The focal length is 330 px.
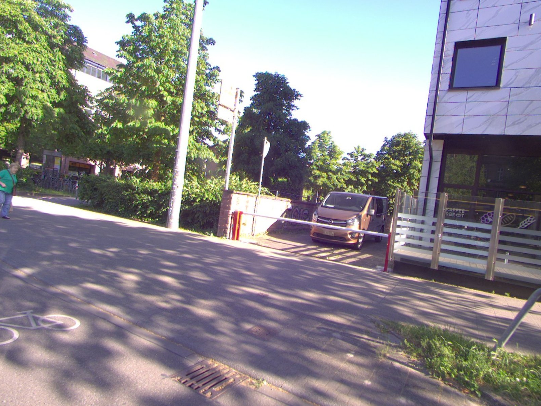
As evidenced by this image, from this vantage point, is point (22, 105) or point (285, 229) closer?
point (285, 229)

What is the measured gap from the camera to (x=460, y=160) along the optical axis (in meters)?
12.7

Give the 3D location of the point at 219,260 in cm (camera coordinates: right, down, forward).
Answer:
(-115, 126, 766)

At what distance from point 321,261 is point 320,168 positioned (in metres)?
25.5

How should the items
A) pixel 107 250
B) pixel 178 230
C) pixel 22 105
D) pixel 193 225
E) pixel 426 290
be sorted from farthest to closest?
pixel 22 105 → pixel 193 225 → pixel 178 230 → pixel 107 250 → pixel 426 290

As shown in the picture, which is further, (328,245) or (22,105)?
(22,105)

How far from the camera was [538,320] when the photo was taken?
217 inches

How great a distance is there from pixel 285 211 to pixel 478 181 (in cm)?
732

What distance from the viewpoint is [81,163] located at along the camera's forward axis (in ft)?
205

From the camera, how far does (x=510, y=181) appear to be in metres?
11.4

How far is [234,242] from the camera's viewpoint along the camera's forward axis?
10659mm

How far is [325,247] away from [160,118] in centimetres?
1033

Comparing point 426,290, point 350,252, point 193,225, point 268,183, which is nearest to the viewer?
point 426,290

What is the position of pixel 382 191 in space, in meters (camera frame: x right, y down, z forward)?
(13.06, -1.29, 38.26)

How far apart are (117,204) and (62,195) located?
832 centimetres

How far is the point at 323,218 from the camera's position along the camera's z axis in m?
11.6

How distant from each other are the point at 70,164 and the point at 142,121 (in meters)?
53.9

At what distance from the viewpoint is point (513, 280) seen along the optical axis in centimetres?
721

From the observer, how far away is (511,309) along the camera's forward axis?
612cm

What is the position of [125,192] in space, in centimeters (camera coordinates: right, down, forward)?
(-606, -43, 1436)

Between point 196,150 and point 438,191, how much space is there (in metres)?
9.89

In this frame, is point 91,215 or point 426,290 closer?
point 426,290

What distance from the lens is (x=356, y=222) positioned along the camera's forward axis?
37.2 ft
